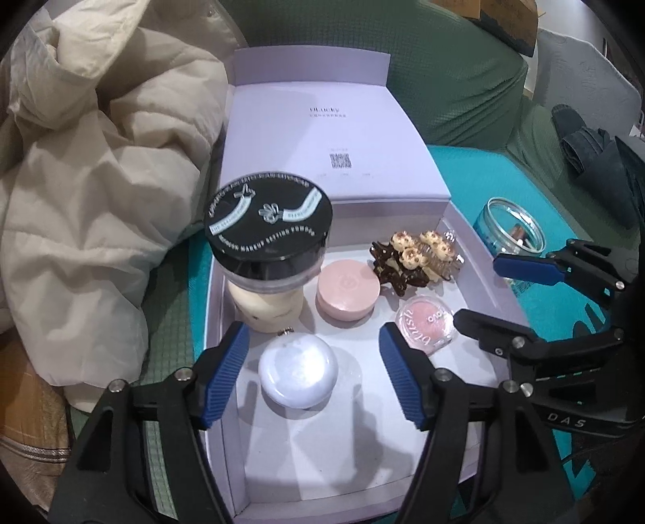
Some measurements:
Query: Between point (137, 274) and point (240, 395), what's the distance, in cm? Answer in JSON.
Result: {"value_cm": 12.2}
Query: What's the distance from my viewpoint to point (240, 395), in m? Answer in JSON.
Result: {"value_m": 0.152}
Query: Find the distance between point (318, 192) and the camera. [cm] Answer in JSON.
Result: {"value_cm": 13.1}
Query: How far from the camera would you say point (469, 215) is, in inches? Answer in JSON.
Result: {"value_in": 11.4}
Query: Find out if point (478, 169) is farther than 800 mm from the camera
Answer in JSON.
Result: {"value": false}
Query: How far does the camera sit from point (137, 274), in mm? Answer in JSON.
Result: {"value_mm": 159}
